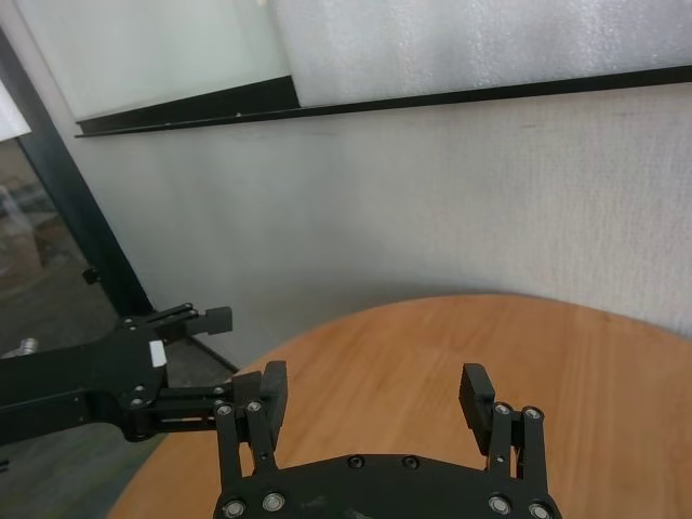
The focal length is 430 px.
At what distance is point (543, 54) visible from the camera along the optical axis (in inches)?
14.20

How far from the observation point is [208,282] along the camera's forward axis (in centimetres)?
138.6

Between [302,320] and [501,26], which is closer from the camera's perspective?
[501,26]

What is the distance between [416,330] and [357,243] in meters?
0.24

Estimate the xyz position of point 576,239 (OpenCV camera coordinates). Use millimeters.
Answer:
(242, -24, 444)

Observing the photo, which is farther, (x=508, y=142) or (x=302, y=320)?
(x=302, y=320)

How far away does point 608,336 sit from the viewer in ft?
1.40

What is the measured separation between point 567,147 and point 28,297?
3.12 metres

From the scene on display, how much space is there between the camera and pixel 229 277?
122.4 cm

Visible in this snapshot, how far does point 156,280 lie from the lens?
1899mm

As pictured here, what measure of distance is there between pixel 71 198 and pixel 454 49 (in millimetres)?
2023

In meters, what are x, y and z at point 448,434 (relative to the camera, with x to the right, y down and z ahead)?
(0.091, 0.153, 0.379)

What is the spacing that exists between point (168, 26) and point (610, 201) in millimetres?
782

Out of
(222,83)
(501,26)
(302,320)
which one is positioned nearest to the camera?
(501,26)

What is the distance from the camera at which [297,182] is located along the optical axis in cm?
74.9

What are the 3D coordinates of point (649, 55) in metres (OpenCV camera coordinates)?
(0.224, -0.152, 0.312)

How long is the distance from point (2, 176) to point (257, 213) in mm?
2056

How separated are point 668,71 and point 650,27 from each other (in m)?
0.04

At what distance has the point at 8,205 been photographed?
244.3cm

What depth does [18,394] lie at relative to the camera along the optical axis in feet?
0.72

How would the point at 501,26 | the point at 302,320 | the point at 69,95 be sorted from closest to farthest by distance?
the point at 501,26, the point at 302,320, the point at 69,95

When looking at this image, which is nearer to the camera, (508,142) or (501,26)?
(501,26)

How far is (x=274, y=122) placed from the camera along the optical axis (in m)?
0.71
